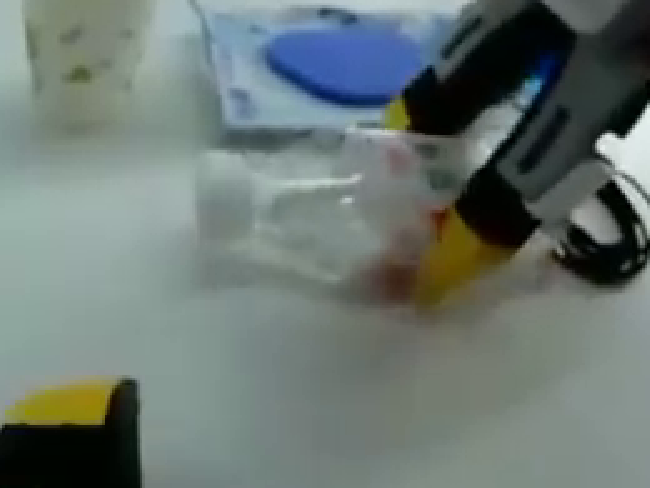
farther from camera: the spot at column 48, row 374 or the spot at column 188, row 153?
Answer:
spot at column 188, row 153
What is the distance between the camera and the spot at column 546, row 379 (inches)?
Answer:
8.8
Compare the depth of the spot at column 578, row 191 and the spot at column 418, row 153; which is closer to the camera?
Answer:
spot at column 578, row 191
Next, the distance between the spot at column 188, row 153 and the spot at column 578, row 191. I need it in inches.
Answer:
6.8
depth of the spot at column 151, row 113
I need it in inches.
Answer:
9.9
How far is the spot at column 46, row 183 to the spot at column 418, row 153 (inches)?
Answer:
6.3
